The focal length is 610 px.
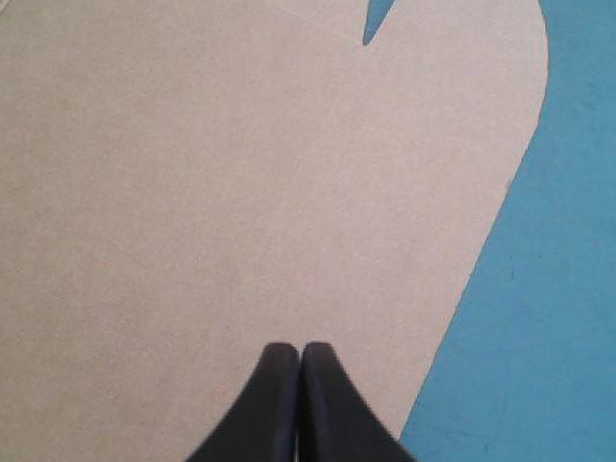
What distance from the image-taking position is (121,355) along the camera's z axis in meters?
0.288

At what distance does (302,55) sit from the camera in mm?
330

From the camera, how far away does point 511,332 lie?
30.0 centimetres

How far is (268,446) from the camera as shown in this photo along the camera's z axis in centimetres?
8.2

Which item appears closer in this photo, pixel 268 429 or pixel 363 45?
pixel 268 429

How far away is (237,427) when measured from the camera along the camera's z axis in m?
0.086

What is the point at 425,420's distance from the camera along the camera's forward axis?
0.288 meters

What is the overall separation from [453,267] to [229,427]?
0.772ft

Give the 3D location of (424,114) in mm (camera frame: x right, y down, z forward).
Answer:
(61, -61, 325)

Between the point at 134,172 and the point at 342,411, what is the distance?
24.4 centimetres

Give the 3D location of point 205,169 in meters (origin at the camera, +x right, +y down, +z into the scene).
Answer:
(-0.052, -0.031, 0.312)

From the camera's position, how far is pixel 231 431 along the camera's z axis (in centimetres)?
8.6

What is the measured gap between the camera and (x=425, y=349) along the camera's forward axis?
296mm

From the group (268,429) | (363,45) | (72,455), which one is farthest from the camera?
(363,45)

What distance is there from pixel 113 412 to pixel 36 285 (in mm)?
72

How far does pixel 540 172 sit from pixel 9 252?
10.60 inches

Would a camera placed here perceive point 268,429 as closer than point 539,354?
Yes

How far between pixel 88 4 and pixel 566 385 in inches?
12.29

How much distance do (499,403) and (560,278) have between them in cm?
6.9

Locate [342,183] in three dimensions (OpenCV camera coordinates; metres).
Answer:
(0.017, -0.025, 0.314)

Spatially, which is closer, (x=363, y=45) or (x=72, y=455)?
(x=72, y=455)

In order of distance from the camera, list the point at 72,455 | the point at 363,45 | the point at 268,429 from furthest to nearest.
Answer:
the point at 363,45, the point at 72,455, the point at 268,429

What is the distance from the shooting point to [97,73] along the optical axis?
0.321 metres
